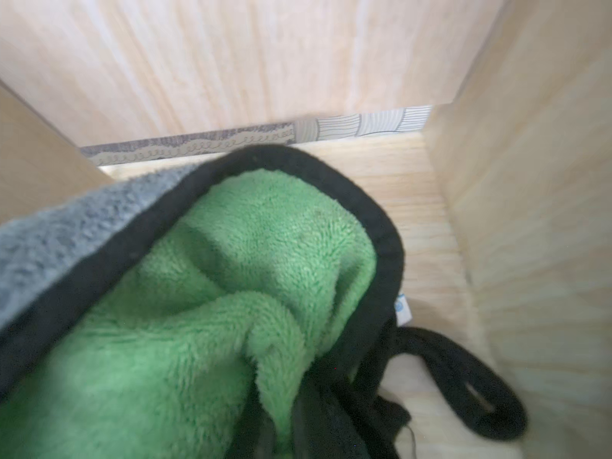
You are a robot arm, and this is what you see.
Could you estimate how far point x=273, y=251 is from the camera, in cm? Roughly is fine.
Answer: 8 cm.
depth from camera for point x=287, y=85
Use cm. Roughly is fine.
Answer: 11 cm.
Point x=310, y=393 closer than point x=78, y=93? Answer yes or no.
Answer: Yes.
